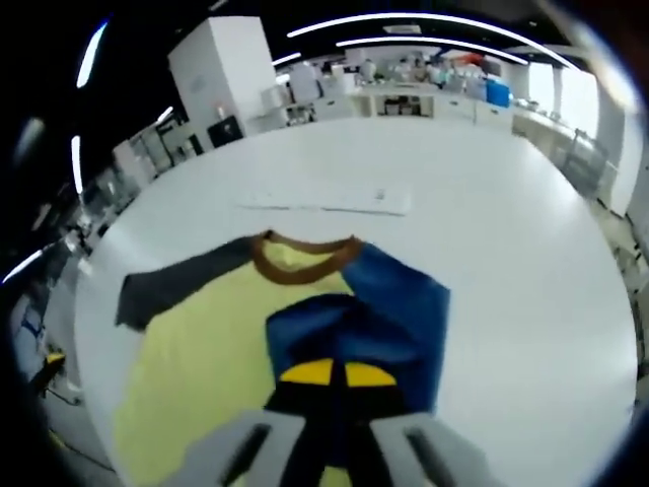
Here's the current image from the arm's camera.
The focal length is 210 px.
### Estimate the camera's range to pixel (x=230, y=167). Give it in centimeters. Just the number.
56.4

### What's the z-distance of pixel (x=480, y=392) from the camera? Give it in centimeters. Just the number.
11.2

### Pixel (x=219, y=235) or pixel (x=188, y=121), farther from camera?
pixel (x=188, y=121)

### How far from the camera would you say pixel (x=472, y=314) is? Give it in centimeters. Just the number.
15.7

### Who's closer to the camera, pixel (x=433, y=155) or pixel (x=245, y=106)?
pixel (x=433, y=155)

### Measure how far pixel (x=433, y=155) and pixel (x=188, y=121) are from each other. Give it in centimeters. Just the number.
352.1

### Work out how far pixel (x=480, y=392) is from pixel (x=245, y=106). Give it in centimeters. Just the number.
302.8

